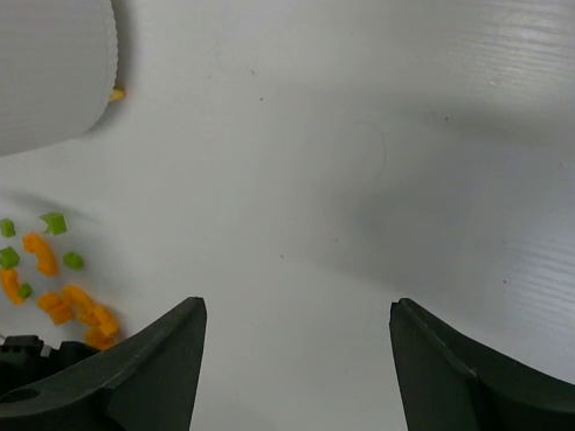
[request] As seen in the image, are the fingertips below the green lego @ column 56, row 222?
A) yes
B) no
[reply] A
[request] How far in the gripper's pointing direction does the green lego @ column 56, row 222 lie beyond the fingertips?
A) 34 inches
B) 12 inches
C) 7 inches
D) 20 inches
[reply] C
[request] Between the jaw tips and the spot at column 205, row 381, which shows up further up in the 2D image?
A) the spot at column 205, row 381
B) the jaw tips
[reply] B
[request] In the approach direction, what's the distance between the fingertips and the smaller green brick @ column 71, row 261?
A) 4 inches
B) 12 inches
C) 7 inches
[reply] C
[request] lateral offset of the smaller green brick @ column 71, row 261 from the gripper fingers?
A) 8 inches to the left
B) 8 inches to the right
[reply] A
